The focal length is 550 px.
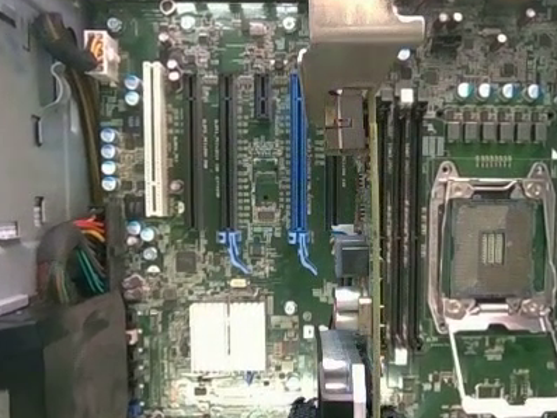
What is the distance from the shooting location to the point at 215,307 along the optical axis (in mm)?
326

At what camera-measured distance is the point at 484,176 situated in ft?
1.059

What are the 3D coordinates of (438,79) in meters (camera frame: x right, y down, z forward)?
(0.094, -0.076, 0.325)

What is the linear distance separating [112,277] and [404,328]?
0.171 metres

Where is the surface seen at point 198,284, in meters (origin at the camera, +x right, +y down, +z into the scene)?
(-0.047, 0.045, 0.330)

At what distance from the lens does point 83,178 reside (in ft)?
1.067

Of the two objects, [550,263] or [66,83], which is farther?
[550,263]

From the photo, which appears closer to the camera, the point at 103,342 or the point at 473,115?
the point at 103,342

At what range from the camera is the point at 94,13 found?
33.2cm

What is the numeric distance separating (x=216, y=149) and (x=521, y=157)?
0.591 ft

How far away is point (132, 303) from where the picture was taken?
33.2cm

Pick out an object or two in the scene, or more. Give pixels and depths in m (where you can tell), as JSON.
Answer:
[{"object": "gpu", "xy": [352, 334]}, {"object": "open CPU socket", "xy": [494, 250], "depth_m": 0.321}, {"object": "motherboard", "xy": [223, 334], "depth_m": 0.326}]

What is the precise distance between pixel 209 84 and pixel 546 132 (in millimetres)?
199

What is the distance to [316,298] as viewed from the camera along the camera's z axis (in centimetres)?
32.7

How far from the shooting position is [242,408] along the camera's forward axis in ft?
1.081

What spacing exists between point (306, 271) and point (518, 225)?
5.11 inches

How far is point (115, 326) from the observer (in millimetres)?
294

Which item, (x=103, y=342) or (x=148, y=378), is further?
(x=148, y=378)
